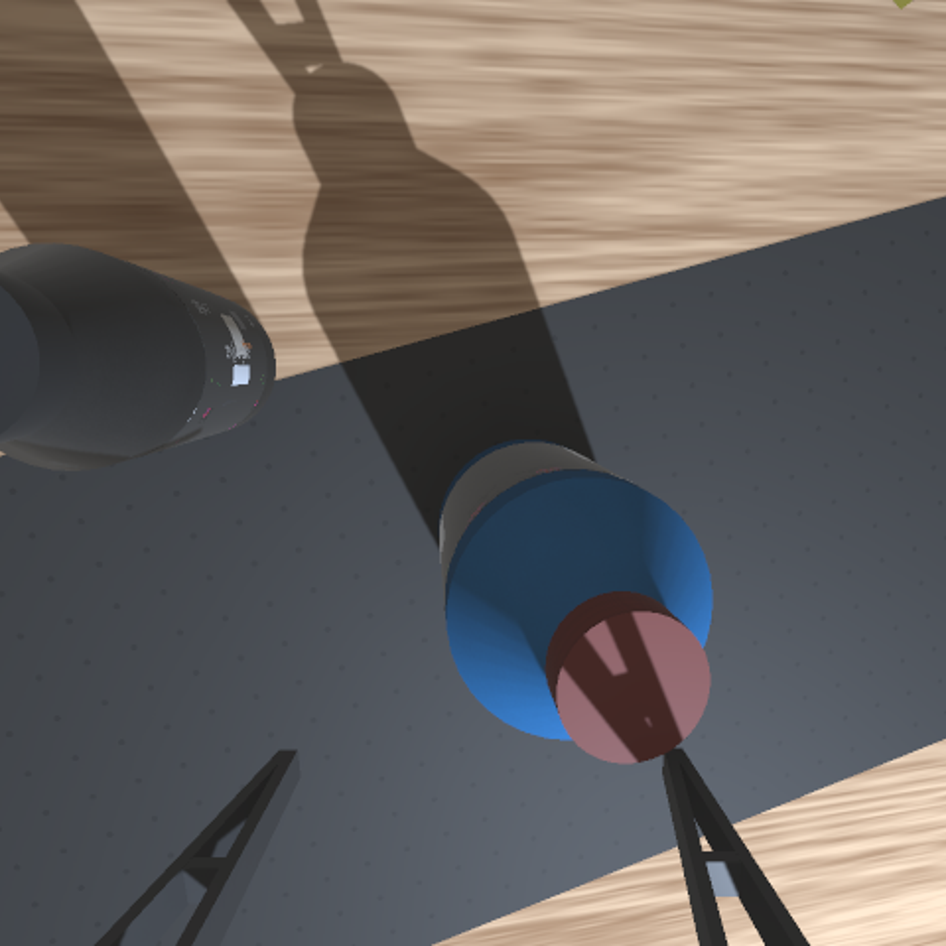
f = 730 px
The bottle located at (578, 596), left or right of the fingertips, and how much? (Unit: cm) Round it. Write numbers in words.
right by two centimetres
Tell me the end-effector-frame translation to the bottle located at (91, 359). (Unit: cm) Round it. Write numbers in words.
left by seven centimetres, up by eight centimetres, forward by one centimetre
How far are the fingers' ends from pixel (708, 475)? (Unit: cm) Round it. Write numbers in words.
seventeen centimetres
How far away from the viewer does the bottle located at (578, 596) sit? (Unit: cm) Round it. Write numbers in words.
fifteen centimetres
